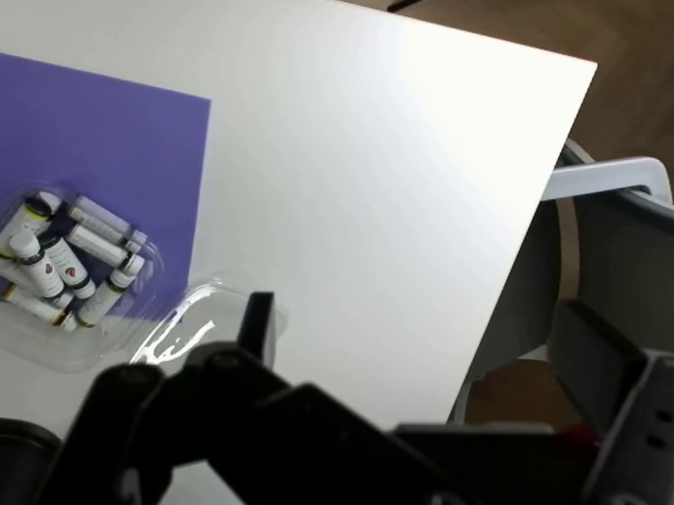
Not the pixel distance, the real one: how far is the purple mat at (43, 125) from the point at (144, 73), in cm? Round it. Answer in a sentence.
The 3D distance between the purple mat at (43, 125) and the point at (144, 73) comes to 11cm.
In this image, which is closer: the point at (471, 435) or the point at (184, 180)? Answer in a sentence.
The nearer to the camera, of the point at (471, 435) and the point at (184, 180), is the point at (471, 435).
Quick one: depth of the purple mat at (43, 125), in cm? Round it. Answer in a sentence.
Along the camera's viewing axis, the purple mat at (43, 125) is 47cm out.
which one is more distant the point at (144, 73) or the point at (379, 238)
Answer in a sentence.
Comparing the point at (379, 238) and the point at (144, 73), the more distant object is the point at (379, 238).
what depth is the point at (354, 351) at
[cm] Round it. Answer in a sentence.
The estimated depth of the point at (354, 351) from the camera is 66cm.
